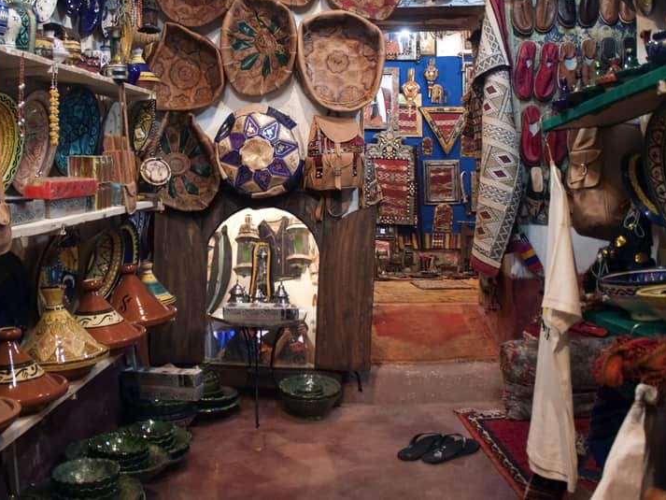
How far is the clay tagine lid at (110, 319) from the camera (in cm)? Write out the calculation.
Edge pixels: (81, 282), (137, 343)
Physical span across the view ~ 31.1 cm
Apparent span = sqrt((137 - 81)**2 + (343 - 282)**2) = 83 px
Focal length ~ 700 px
Distance from the camera = focal length * physical span / apparent span = 700 * 31.1 / 83 = 262.3 cm
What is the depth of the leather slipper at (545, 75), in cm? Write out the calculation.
Edge pixels: (552, 41), (542, 102)
Physical span across the view ~ 34.5 cm
Apparent span = sqrt((552 - 542)**2 + (102 - 41)**2) = 62 px
Distance from the camera = focal length * physical span / apparent span = 700 * 34.5 / 62 = 389.5 cm
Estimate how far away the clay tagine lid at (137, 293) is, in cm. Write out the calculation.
Edge pixels: (121, 267), (167, 322)
Physical span across the view ~ 31.2 cm
Apparent span = sqrt((167 - 121)**2 + (322 - 267)**2) = 72 px
Distance from the camera = focal length * physical span / apparent span = 700 * 31.2 / 72 = 303.3 cm
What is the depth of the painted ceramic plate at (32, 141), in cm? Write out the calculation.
Edge pixels: (35, 91), (21, 192)
Physical span across the view ~ 38.5 cm
Apparent span = sqrt((35 - 21)**2 + (192 - 91)**2) = 102 px
Distance from the camera = focal length * physical span / apparent span = 700 * 38.5 / 102 = 264.2 cm
